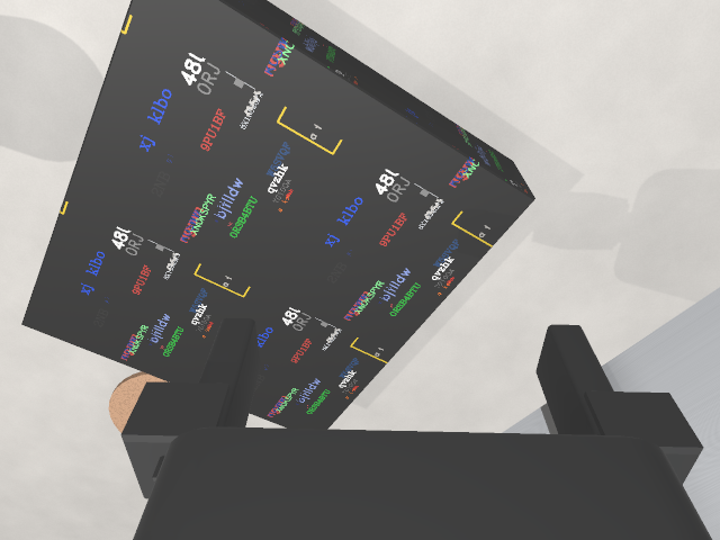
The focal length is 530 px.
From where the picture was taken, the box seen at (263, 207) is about 0.237 meters away.
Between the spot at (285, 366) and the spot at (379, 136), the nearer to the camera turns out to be the spot at (379, 136).
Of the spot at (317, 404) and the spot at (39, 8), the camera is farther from the spot at (317, 404).
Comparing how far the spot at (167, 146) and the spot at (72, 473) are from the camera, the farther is the spot at (72, 473).
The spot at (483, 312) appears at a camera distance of 0.328 meters.
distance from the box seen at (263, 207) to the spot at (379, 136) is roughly 0.061 meters
